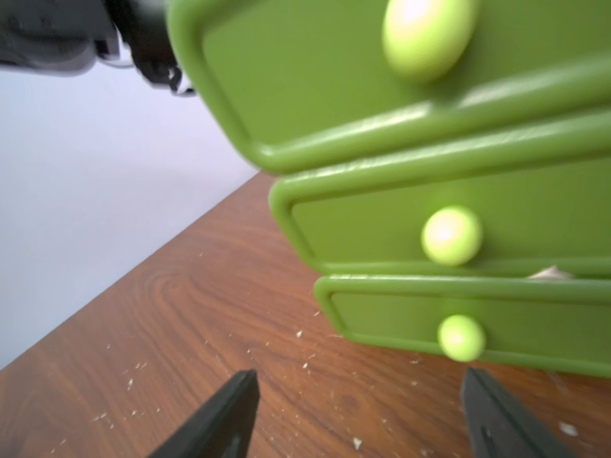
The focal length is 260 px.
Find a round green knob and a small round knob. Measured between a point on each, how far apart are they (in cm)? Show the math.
Round green knob: at (428, 28), depth ≈ 6.9 cm
Small round knob: at (451, 233), depth ≈ 10.2 cm
Offset across the image ≈ 5.4 cm
Depth offset = 10.2 − 6.9 = 3.3 cm
Distance = √(offset across the image² + depth offset²) = √(5.4² + 3.3²) = 6.3 cm
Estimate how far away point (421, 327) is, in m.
0.161
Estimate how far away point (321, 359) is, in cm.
22.1
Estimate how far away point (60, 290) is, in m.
0.481
